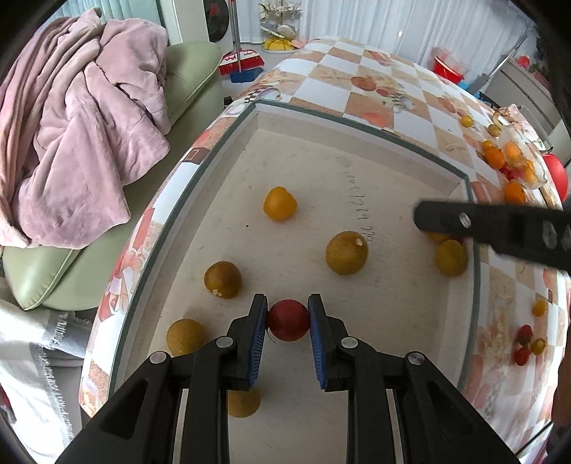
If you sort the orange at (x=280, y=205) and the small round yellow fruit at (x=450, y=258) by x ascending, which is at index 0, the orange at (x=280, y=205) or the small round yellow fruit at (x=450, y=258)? the orange
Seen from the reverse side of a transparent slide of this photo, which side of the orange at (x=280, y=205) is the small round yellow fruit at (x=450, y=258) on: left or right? left
